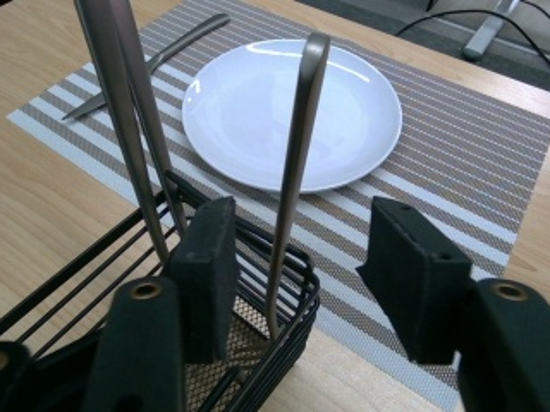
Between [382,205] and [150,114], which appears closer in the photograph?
[382,205]

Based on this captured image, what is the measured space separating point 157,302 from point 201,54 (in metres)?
0.407

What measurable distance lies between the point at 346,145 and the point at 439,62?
17.5cm

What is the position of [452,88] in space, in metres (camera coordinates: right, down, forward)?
(0.185, -0.123, 0.389)

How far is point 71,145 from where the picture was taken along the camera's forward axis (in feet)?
1.119

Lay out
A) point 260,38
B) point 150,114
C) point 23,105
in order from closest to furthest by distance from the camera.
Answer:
point 150,114 → point 23,105 → point 260,38

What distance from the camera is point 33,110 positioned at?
14.42 inches

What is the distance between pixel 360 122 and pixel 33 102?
1.070ft

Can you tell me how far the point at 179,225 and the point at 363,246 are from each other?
0.161 metres

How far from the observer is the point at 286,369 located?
21.5 centimetres

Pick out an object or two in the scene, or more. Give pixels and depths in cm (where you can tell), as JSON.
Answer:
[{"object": "steel utensil", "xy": [157, 59], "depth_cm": 40.3}, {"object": "white plate", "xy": [251, 110], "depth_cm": 36.1}, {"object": "black wire caddy", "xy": [251, 361]}, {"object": "striped placemat", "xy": [458, 129], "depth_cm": 35.6}]

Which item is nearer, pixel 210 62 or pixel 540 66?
pixel 210 62

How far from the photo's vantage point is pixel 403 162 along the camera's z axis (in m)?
0.333

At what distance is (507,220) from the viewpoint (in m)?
0.300

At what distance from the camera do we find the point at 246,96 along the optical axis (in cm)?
37.2

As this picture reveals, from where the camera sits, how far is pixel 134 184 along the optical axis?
0.151m

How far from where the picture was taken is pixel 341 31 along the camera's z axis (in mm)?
445

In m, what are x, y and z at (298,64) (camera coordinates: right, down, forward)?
(0.025, -0.151, 0.398)
